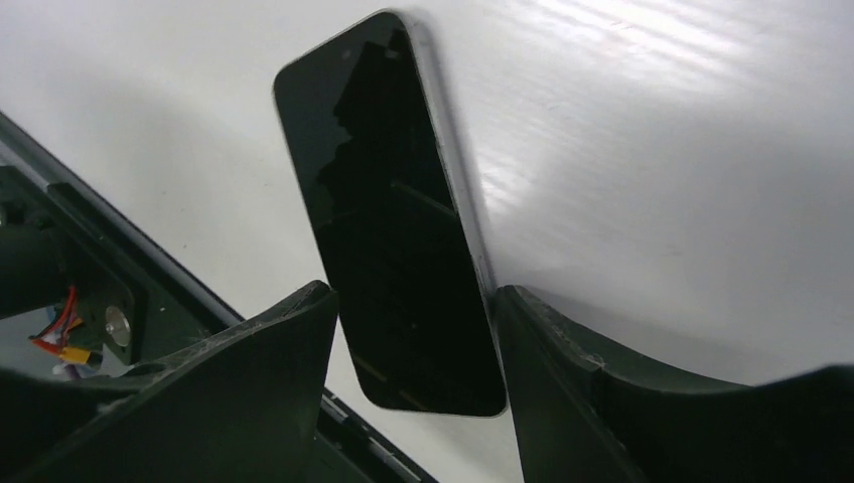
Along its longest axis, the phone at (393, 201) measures 5.8 inches.
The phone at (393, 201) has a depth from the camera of 6.3 inches.
